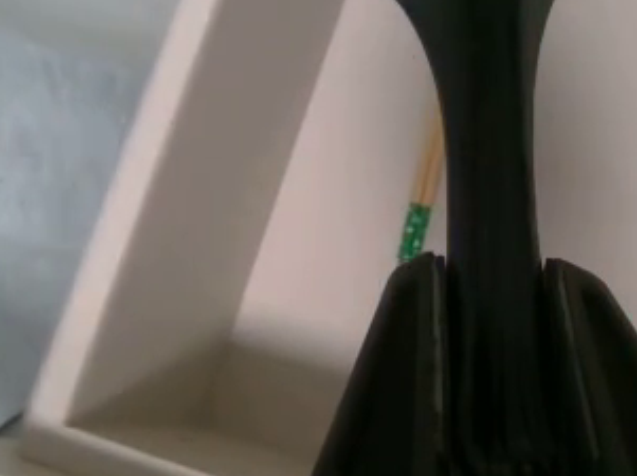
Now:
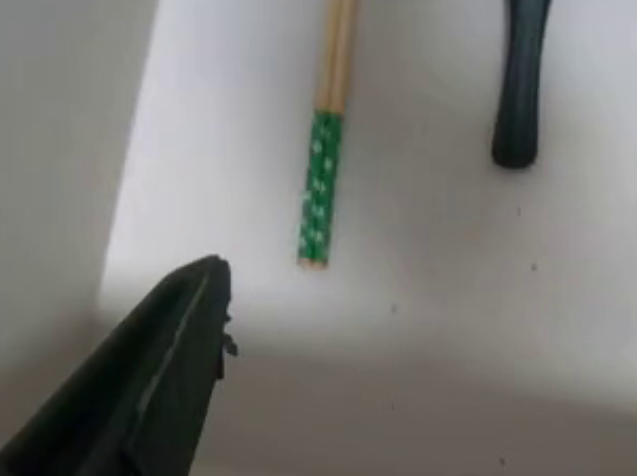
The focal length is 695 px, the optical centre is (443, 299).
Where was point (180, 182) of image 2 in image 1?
[305, 245]
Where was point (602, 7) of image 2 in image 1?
[636, 142]
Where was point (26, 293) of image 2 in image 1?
[196, 314]
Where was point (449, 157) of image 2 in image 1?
hidden
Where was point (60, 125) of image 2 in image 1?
[234, 200]
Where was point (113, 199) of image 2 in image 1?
[256, 253]
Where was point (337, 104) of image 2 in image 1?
[427, 198]
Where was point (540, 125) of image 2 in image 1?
[580, 228]
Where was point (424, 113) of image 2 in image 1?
hidden
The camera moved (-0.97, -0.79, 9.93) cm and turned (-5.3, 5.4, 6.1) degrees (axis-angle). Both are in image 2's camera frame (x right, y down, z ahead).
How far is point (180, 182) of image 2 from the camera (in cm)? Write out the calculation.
Match in image 1: (305, 245)
Lens distortion: small
With the camera's turn undone = (305, 245) rotated by (5.3, -5.4, -6.1) degrees = (225, 197)
Disparity in x = 225 - 180 = 45 px
Pixels from centre = 225 - 443 = -218 px
Depth = (focal length · move right - pixels from centre · move ahead) / disparity = (695 · (-0.97) - (-218) · 9.93) / 45 = (-674.15 - (-2164.74)) / 45 = 1490.59 / 45 = 33.1 cm
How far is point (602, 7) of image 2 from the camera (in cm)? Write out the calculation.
Match in image 1: (636, 142)
Lens distortion: small
With the camera's turn undone = (636, 142) rotated by (5.3, -5.4, -6.1) degrees = (550, 60)
Disparity in y = 60 - 7 = 53 px
Pixels from centre = 60 - 299 = -239 px
Depth = (focal length · move down - pixels from centre · move ahead) / disparity = (695 · (-0.79) - (-239) · 9.93) / 53 = (-549.05 - (-2373.27)) / 53 = 1824.22 / 53 = 34.4 cm
